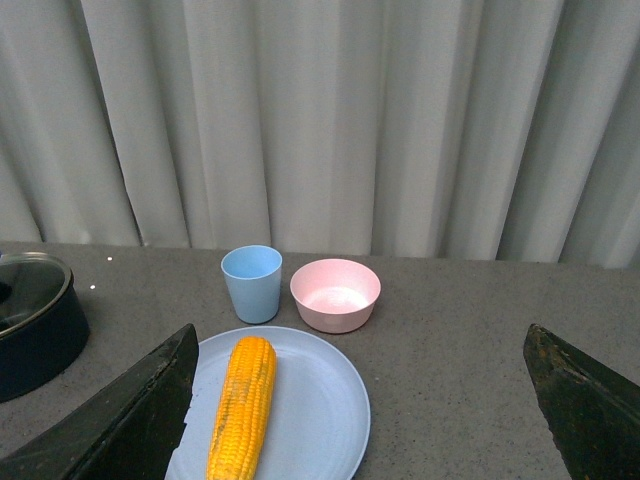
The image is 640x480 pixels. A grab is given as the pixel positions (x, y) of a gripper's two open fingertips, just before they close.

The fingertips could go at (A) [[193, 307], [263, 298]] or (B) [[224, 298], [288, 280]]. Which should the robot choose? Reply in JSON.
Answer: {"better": "B", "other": "finger_hits_object"}

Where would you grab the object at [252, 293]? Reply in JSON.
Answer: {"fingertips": [[220, 295], [288, 288]]}

